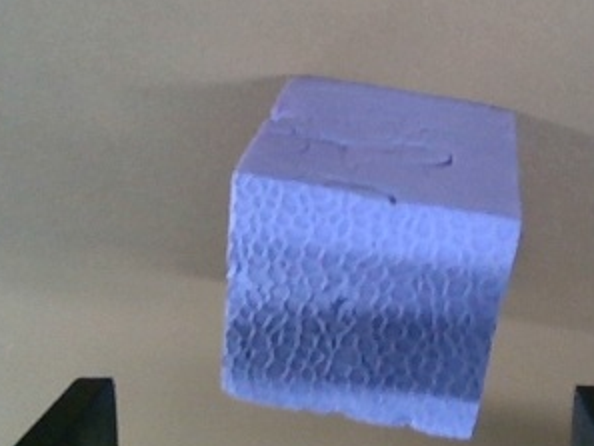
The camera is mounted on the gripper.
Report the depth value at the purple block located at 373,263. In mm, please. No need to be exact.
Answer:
Around 158 mm.
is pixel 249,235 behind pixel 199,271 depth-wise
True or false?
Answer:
False
